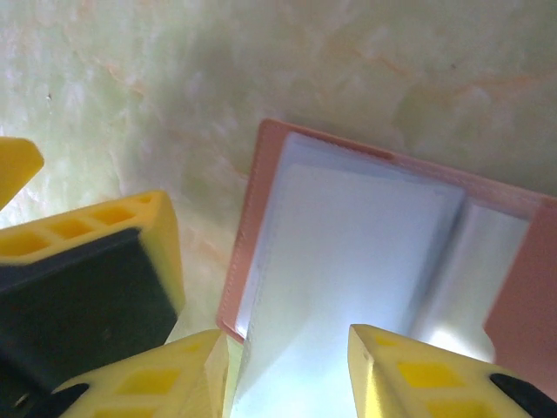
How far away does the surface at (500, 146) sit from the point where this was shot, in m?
0.103 metres
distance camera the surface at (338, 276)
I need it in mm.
129 millimetres
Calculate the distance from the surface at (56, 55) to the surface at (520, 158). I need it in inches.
11.7 inches
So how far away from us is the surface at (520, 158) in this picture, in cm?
10.0 centimetres
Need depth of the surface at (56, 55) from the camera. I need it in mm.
248 millimetres
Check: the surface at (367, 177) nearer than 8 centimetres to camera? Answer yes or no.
no
